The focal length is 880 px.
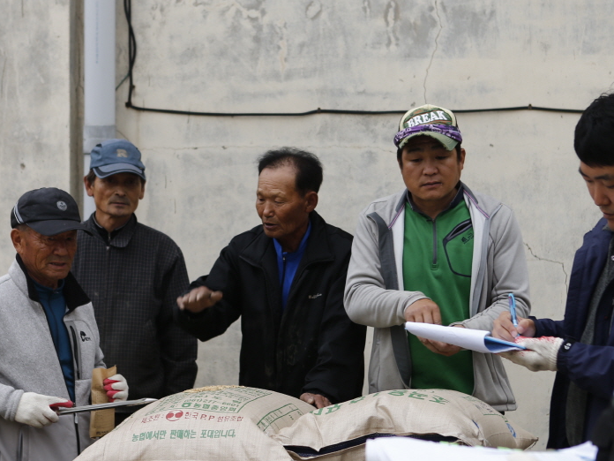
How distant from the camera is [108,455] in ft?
8.85

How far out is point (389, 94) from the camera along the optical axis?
14.5 feet

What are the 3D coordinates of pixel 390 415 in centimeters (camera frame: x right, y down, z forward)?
(25, 56, 266)

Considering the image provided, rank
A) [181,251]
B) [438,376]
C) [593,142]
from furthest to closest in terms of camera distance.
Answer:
[181,251] → [438,376] → [593,142]

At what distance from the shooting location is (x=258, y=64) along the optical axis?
4.59m

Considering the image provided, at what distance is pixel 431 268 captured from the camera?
318cm

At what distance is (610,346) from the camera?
2.35 m

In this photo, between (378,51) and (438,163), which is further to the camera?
(378,51)

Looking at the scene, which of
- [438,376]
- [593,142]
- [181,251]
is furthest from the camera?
[181,251]

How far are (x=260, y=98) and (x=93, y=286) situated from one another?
1.43 metres

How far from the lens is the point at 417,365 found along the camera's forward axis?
3.19 m

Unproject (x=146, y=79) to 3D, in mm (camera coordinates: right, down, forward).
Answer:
(-871, -812, 4718)

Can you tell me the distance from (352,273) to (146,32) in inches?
87.4

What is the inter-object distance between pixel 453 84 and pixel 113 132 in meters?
1.76

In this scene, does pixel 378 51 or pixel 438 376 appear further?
pixel 378 51

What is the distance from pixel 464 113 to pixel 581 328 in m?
1.83

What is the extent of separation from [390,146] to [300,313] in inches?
50.7

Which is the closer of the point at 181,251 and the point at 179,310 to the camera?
the point at 179,310

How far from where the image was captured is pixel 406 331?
10.4 feet

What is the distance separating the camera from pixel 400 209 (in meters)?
3.29

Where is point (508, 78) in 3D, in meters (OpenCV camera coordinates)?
(0.96, -0.72, 4.26)

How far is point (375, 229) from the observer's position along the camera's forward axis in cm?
327

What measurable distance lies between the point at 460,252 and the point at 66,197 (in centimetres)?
144
